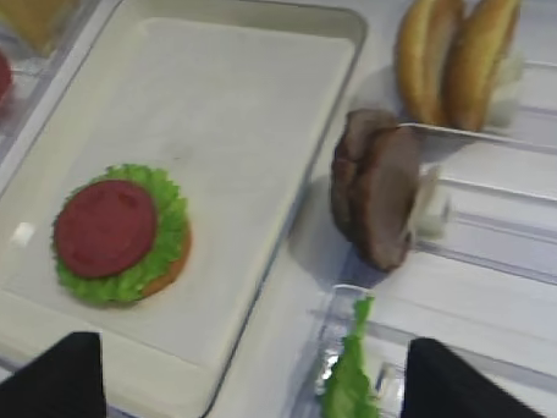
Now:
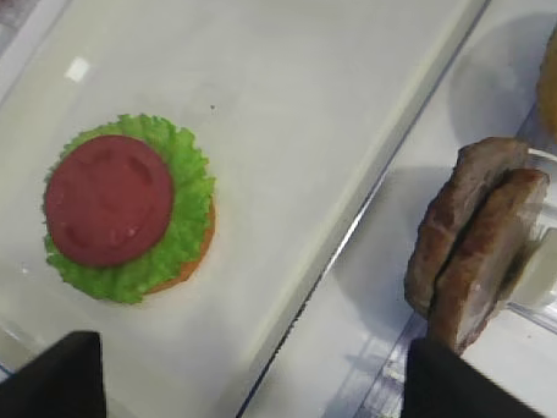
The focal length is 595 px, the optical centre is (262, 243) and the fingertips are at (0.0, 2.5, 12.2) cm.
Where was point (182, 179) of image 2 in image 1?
[161, 203]
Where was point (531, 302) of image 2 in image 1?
[433, 234]
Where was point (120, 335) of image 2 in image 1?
[123, 333]
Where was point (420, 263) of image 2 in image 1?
[336, 186]
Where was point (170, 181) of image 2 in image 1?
[152, 206]
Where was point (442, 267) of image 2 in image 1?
[350, 184]
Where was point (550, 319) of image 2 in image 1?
[452, 252]
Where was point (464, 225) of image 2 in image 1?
[360, 158]
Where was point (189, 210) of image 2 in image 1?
[170, 225]
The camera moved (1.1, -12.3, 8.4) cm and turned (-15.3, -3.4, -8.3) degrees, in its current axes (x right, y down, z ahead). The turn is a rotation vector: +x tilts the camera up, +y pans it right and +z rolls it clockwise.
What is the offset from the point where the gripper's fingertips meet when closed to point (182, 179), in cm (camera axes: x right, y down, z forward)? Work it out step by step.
Match in image 1: (161, 203)
Lens distortion: small
Corrected for the turn = (161, 203) rotated by (15.3, 3.4, 8.3) degrees = (211, 25)
Disparity in y = 25 - 179 = -154 px
Pixels from centre = 25 - 243 = -218 px
Depth = (focal length × move down - pixels from centre × move ahead) / disparity = (595 × (-12.3) - (-218) × 8.4) / (-154) = (-7318.5 - (-1831.2)) / (-154) = -5487.3 / (-154) = 35.6 cm
Right of the camera = (x - centre x) × depth / focal length = (182 - 262) × 35.6 / 595 = -4.8 cm
Down from the camera = (y - centre y) × depth / focal length = (179 - 243) × 35.6 / 595 = -3.8 cm
Offset = (right, down, depth) - fingertips = (-4.8, -3.8, 35.6) - (0.0, 2.5, 12.2) = (-4.8, -6.3, 23.4) cm
If I closed now, would that point be between the fingertips? no
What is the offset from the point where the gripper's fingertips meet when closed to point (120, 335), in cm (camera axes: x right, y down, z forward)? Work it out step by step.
Match in image 1: (123, 333)
Lens distortion: small
Corrected for the turn = (123, 333) rotated by (15.3, 3.4, 8.3) degrees = (160, 155)
Disparity in y = 155 - 335 = -180 px
Pixels from centre = 155 - 243 = -88 px
Depth = (focal length × move down - pixels from centre × move ahead) / disparity = (595 × (-12.3) - (-88) × 8.4) / (-180) = (-7318.5 - (-739.2)) / (-180) = -6579.3 / (-180) = 36.6 cm
Right of the camera = (x - centre x) × depth / focal length = (120 - 262) × 36.6 / 595 = -8.7 cm
Down from the camera = (y - centre y) × depth / focal length = (335 - 243) × 36.6 / 595 = 5.7 cm
Offset = (right, down, depth) - fingertips = (-8.7, 5.7, 36.6) - (0.0, 2.5, 12.2) = (-8.7, 3.2, 24.4) cm
If I closed now, would that point be between the fingertips? no
